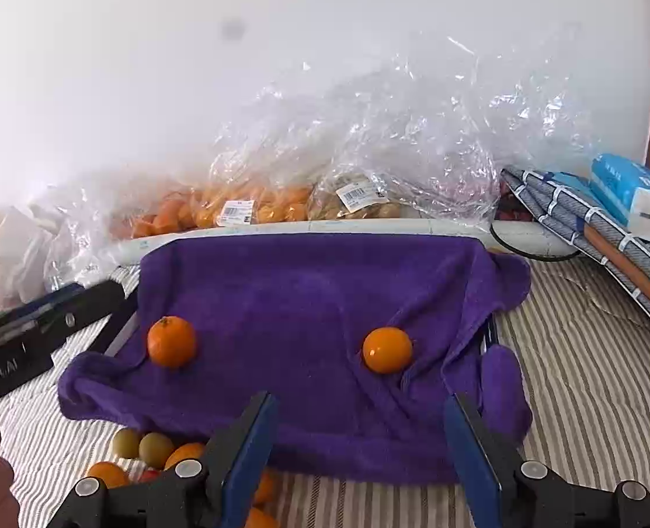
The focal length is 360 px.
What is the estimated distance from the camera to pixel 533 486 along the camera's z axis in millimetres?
58

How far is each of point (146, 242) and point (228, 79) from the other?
0.245m

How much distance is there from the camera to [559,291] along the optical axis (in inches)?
11.13

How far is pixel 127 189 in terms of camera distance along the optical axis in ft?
1.427

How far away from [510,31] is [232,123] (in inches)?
15.64

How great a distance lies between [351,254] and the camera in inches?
13.26

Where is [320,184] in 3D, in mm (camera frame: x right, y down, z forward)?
(-6, -94, 423)

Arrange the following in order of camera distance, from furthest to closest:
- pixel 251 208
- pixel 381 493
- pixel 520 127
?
pixel 251 208
pixel 520 127
pixel 381 493

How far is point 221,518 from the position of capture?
60mm

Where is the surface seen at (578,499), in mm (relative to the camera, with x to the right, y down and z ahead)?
(58, 53, 54)

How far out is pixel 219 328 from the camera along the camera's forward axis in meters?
0.306

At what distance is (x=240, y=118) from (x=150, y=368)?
348 mm

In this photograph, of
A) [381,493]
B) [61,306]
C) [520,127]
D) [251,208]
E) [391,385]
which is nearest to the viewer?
[61,306]

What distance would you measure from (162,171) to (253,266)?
29.9 centimetres

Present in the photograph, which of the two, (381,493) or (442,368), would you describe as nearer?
(381,493)

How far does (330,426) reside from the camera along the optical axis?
20.9 centimetres

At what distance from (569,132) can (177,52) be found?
56.2 cm

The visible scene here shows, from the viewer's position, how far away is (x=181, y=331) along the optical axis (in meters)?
0.270

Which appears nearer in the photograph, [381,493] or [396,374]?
[381,493]

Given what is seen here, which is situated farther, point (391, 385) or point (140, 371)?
point (140, 371)

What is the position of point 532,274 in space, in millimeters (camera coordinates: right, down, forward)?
(200, 6, 307)

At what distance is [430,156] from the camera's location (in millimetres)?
367

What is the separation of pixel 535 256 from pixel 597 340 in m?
0.098
